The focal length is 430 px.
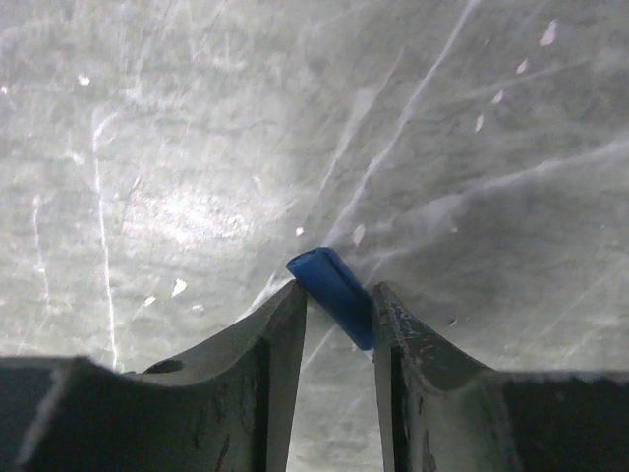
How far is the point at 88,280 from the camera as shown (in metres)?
0.159

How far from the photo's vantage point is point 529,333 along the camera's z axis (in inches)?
5.96

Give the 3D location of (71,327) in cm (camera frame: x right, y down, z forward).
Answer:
(-9.1, 3.5, 16.8)

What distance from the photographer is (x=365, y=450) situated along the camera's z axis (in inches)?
7.05

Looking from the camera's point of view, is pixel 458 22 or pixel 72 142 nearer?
pixel 458 22

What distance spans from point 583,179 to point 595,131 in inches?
0.60

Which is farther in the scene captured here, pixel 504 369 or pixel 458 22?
pixel 504 369

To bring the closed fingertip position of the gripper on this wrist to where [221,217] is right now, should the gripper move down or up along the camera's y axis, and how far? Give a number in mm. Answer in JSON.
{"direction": "up", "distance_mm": 24}

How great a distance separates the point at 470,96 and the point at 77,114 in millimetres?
120

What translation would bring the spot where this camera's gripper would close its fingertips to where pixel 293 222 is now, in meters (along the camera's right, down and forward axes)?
(-0.015, -0.023, -0.006)

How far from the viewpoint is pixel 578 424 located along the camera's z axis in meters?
0.029

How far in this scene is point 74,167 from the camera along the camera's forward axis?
14.4 centimetres

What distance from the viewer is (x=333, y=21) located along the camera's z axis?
0.394 feet

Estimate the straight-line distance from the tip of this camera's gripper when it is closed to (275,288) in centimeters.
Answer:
2.2

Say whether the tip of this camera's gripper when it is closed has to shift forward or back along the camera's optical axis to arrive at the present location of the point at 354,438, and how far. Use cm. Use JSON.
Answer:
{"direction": "forward", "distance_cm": 2.8}

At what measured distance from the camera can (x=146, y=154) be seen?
14.0cm

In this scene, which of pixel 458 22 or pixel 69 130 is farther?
pixel 69 130

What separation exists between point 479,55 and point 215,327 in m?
0.128

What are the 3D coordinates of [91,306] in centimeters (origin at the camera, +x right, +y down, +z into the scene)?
(-8.1, 2.6, 16.3)

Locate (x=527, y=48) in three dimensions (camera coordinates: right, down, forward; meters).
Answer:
(0.062, -0.054, 0.117)

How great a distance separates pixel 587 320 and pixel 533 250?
3.8cm

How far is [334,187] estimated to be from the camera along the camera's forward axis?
0.138 meters

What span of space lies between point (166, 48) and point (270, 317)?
3.31 inches

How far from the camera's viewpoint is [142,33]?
127 mm

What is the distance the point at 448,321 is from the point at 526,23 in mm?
100
